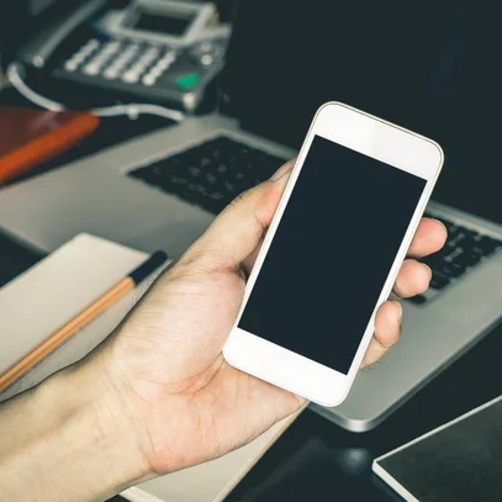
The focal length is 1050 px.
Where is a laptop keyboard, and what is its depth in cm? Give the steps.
Pixel: (253, 167)
Edges: (127, 174), (490, 255)
Size in pixels = √((490 − 127)² + (255 − 174)²) = 372 px
Actual size ≈ 22.4 cm
Distance from the camera = focal length × actual size / size in pixels = 1050 × 22.4 / 372 = 63.2 cm
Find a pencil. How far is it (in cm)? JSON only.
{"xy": [61, 336], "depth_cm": 49.6}
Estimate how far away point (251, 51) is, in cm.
67.2
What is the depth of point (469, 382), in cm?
49.6
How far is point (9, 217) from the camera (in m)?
0.599
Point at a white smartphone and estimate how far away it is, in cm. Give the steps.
Pixel: (332, 253)
Edges: (280, 386), (386, 122)
Size in pixels = √((386 − 280)² + (386 − 122)²) = 284 px
Actual size ≈ 12.6 cm
Distance from the camera = focal length × actual size / size in pixels = 1050 × 12.6 / 284 = 46.6 cm
